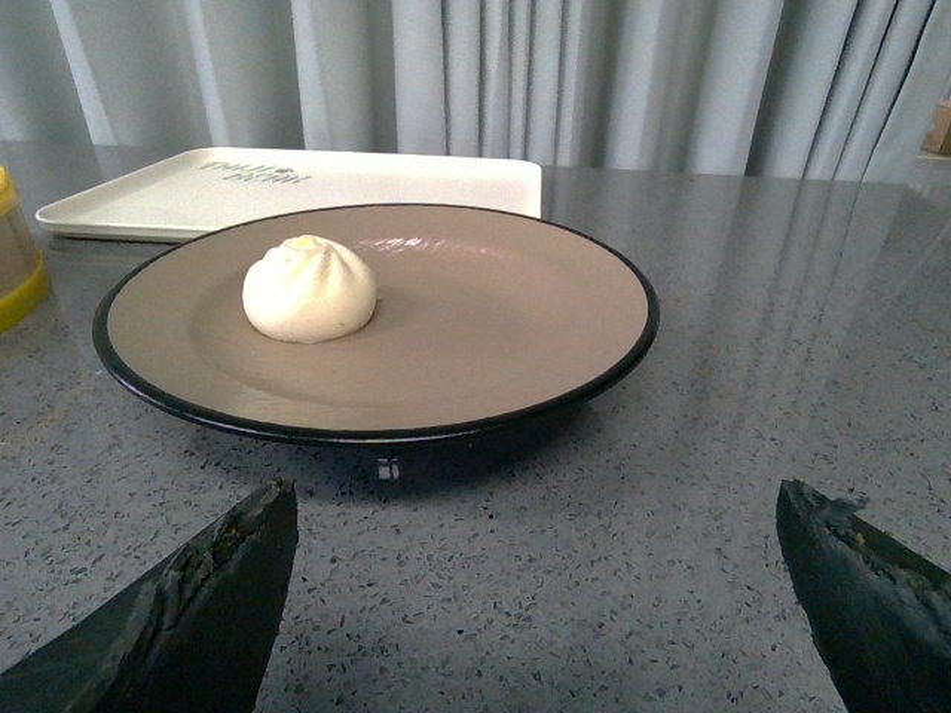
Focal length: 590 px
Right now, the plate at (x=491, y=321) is 7.3 inches from the gripper tips.
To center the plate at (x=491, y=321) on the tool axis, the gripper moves 0.1 inches to the left and 2.1 inches down.
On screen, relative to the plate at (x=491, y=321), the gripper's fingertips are lower.
